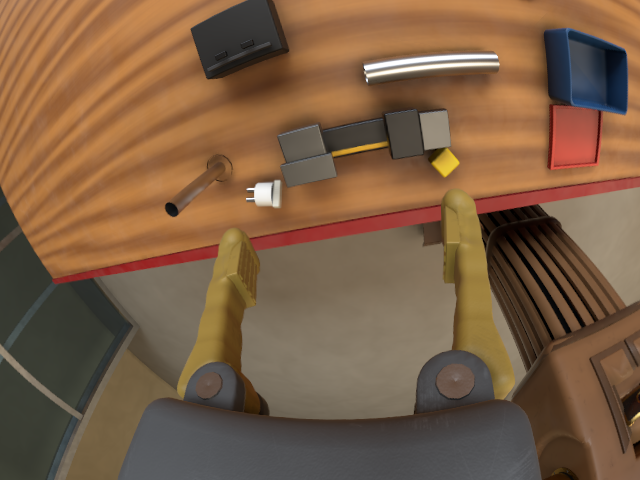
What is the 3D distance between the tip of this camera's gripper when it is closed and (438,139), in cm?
16.8

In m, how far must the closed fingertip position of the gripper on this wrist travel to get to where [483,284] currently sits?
0.079

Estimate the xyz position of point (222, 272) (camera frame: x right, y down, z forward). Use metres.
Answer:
(-0.045, 0.015, 0.115)

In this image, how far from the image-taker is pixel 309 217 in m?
0.332

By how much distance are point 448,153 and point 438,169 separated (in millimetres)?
21

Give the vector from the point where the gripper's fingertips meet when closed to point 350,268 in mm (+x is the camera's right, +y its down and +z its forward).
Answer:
(158, 164, 1310)

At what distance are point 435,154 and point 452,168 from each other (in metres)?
0.024

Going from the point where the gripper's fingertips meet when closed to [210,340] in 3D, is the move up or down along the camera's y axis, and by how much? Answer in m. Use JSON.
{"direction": "down", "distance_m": 0.039}

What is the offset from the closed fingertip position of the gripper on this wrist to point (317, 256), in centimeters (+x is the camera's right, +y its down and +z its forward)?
(-2.6, 9.5, 128.5)

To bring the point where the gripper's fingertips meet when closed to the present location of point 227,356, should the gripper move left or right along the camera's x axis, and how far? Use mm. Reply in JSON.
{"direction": "left", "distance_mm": 44}

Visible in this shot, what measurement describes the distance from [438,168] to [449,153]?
2.1cm

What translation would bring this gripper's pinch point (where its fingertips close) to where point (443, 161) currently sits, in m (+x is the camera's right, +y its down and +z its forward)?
(0.121, -0.080, 0.117)

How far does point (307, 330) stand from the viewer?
182.8cm

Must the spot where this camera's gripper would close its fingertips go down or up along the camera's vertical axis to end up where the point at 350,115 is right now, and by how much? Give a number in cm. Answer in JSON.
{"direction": "up", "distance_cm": 12.7}

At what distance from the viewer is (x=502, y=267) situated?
53.8 cm

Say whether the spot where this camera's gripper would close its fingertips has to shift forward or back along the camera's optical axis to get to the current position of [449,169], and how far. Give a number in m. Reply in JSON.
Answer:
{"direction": "forward", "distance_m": 0.120}

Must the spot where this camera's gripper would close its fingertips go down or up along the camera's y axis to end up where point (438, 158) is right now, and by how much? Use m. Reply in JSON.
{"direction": "up", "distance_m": 0.082}

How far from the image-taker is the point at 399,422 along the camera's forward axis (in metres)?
0.036

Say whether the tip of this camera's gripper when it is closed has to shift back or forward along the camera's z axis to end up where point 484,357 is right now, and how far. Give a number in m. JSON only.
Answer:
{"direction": "back", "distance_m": 0.084}

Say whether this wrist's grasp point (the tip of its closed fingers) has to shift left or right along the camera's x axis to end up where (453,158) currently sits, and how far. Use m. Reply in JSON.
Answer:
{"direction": "right", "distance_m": 0.132}
